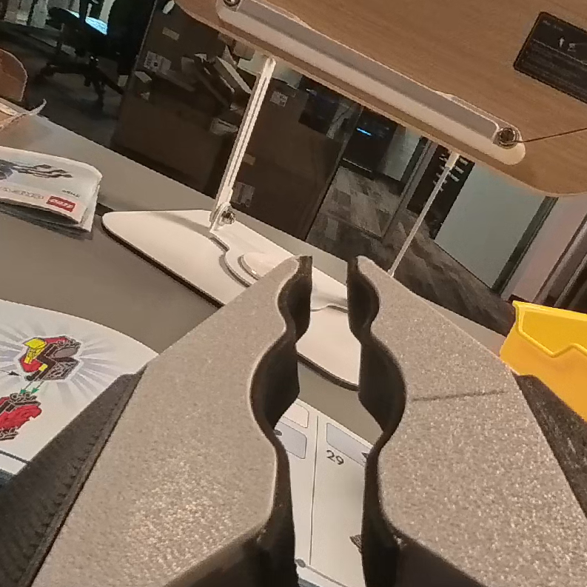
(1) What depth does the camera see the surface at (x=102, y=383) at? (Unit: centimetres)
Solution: 23.8 centimeters.
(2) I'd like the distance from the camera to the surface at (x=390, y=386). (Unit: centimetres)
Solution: 9.6 centimeters.
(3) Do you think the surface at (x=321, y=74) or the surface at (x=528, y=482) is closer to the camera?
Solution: The surface at (x=528, y=482).
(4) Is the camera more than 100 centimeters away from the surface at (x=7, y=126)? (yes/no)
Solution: No.
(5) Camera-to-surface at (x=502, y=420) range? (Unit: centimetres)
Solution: 8.4 centimeters.
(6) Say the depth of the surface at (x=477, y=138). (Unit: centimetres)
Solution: 36.0 centimeters.
